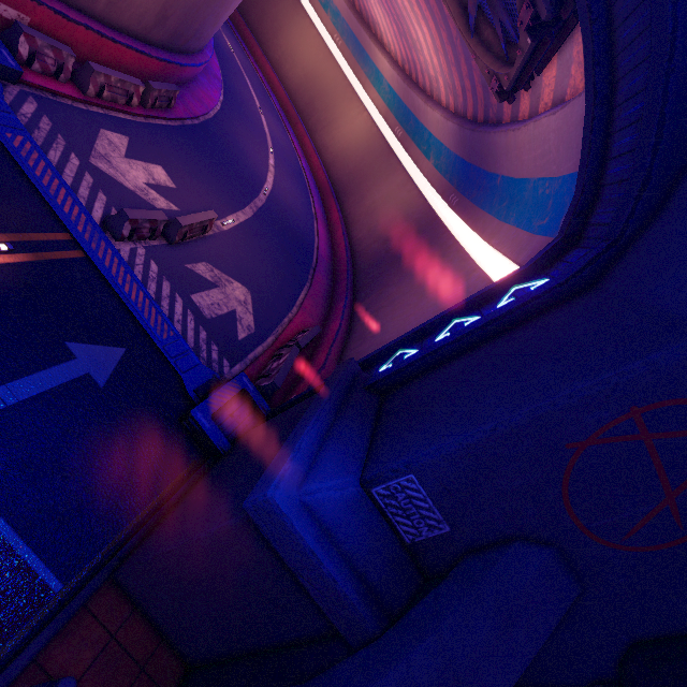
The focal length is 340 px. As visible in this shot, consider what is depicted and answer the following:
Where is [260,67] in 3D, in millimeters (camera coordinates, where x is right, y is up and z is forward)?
(-9778, 32489, 40375)

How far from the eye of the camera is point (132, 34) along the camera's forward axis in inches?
516

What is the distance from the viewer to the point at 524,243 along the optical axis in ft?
33.8

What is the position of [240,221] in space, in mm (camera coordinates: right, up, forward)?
(-4854, 5769, 16266)

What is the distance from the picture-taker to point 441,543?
4.30 metres

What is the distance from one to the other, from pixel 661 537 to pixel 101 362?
9417 millimetres

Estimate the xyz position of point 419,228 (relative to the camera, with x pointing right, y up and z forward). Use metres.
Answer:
(4.70, 7.17, 21.34)

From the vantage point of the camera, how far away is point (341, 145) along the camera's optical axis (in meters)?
34.8

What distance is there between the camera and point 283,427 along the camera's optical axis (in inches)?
278

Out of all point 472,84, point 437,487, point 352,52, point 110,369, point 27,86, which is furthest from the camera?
point 352,52

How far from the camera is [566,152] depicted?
863cm

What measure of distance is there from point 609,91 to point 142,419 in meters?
11.1

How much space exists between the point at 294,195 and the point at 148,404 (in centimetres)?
2230

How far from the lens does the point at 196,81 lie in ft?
67.5

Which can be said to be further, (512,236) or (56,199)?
(512,236)

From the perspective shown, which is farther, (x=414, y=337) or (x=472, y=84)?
(x=472, y=84)

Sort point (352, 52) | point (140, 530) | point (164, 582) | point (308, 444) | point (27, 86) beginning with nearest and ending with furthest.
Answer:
point (308, 444), point (164, 582), point (140, 530), point (27, 86), point (352, 52)

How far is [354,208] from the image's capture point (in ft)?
96.7

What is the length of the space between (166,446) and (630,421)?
8.07 meters

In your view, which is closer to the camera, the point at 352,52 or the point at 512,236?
the point at 512,236

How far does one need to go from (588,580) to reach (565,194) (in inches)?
338

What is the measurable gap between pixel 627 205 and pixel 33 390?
1004 cm

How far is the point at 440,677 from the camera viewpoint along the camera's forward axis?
11.4 feet
